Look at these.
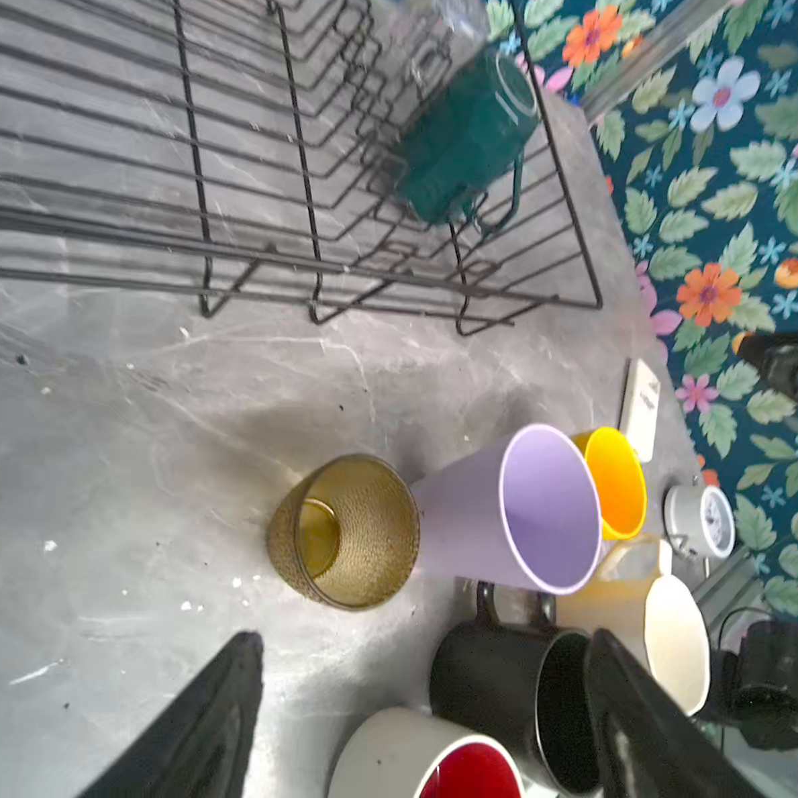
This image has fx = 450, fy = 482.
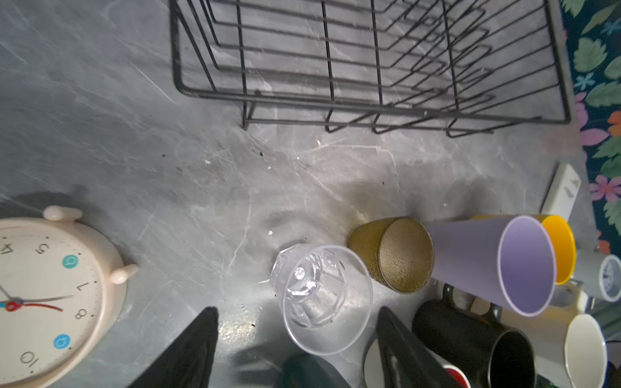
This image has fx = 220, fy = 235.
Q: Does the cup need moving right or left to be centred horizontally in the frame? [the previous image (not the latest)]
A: left
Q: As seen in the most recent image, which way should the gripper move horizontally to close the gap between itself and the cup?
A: right
